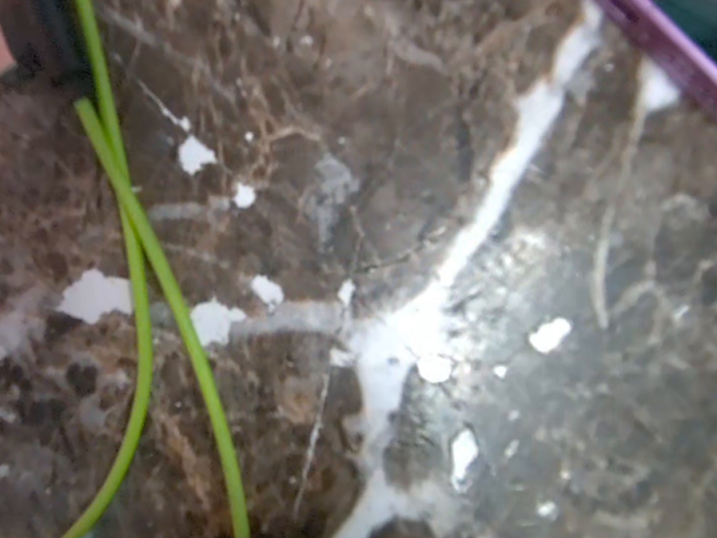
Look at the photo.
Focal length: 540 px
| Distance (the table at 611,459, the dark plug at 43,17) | 12 cm. |
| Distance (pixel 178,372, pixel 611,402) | 7 cm. |
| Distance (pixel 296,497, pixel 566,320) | 5 cm. |
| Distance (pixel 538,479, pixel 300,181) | 6 cm. |
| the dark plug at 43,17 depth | 8 cm. |
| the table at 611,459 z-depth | 10 cm. |
